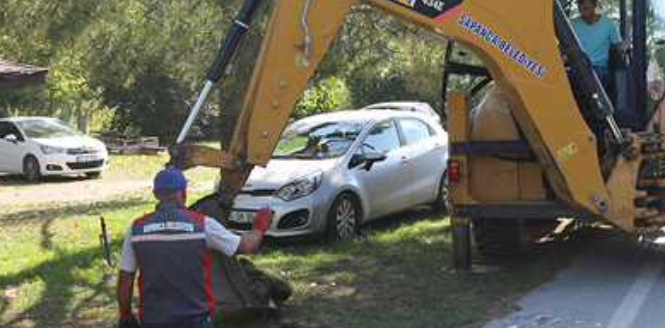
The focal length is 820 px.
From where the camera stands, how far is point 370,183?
427 inches

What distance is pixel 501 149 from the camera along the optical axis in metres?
8.26

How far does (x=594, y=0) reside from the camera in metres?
8.16

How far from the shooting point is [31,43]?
37.1 ft

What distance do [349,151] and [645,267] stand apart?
13.0 ft

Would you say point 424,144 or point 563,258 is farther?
point 424,144

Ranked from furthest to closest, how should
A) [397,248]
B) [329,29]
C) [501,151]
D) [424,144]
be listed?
[424,144] → [397,248] → [501,151] → [329,29]

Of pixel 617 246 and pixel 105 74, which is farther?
pixel 105 74

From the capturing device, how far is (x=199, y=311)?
4.29m

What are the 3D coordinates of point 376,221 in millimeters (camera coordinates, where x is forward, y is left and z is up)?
(12135, -657, -850)

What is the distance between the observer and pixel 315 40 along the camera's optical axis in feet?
21.9

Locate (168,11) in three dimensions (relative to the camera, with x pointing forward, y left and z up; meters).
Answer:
(10.85, 2.20, 2.05)

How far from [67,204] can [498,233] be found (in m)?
9.54

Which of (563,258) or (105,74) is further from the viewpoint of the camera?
(105,74)

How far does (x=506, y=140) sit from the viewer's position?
8.30 m

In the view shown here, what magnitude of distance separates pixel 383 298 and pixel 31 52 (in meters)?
6.91

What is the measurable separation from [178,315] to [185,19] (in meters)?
7.34

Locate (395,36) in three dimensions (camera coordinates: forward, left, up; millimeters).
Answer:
(11853, -912, 1842)

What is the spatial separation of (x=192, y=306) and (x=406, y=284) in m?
4.16

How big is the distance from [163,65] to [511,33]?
6.72m

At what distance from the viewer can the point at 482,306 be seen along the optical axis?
718 cm

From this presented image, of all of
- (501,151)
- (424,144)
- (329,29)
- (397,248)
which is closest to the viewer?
(329,29)

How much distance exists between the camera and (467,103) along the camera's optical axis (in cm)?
863
